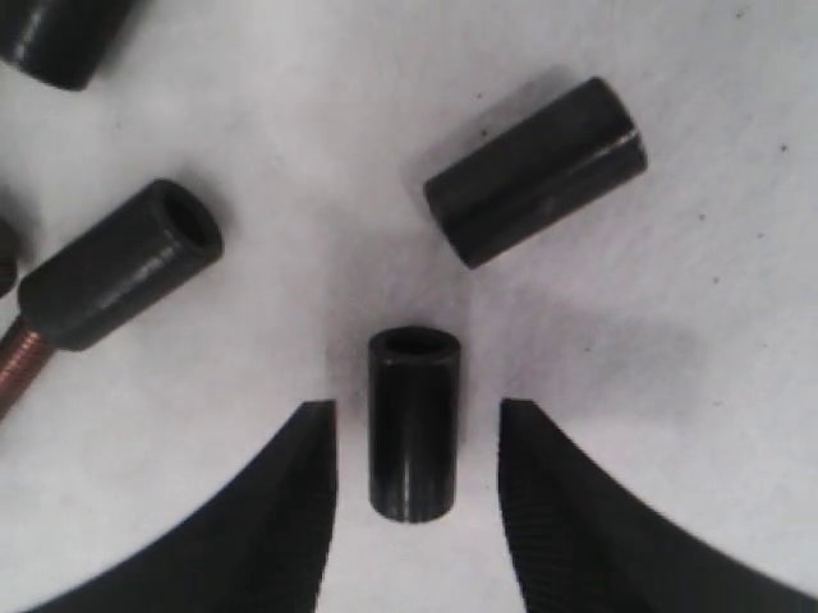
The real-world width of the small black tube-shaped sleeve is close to 17 mm.
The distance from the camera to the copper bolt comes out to 125 mm.
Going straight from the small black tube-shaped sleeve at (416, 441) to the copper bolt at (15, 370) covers 79 mm.
